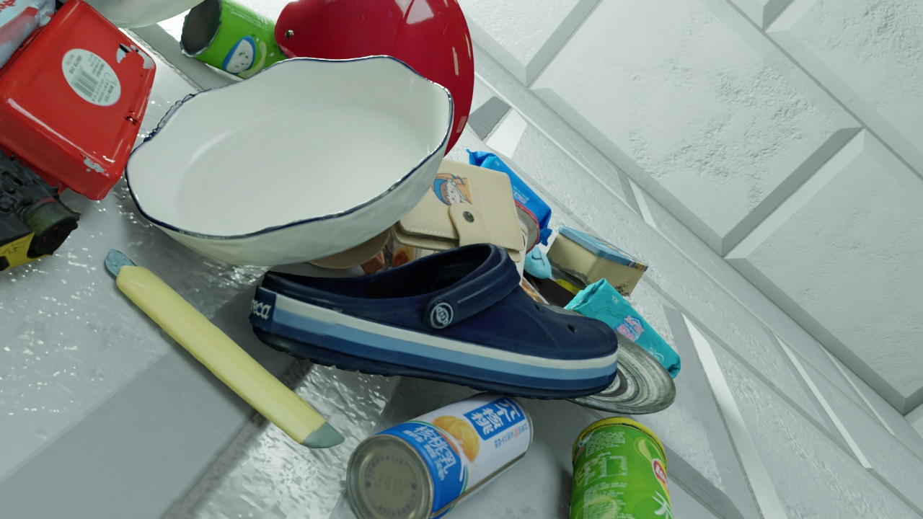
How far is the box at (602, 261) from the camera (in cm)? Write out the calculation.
Edge pixels: (549, 247), (635, 286)
True size ≈ 13.4 cm
Apparent size = √((635 - 549)² + (286 - 247)²) = 94 px
Focal length ≈ 660 px
Distance = focal length · true size / apparent size = 660 · 13.4 / 94 = 94.1 cm
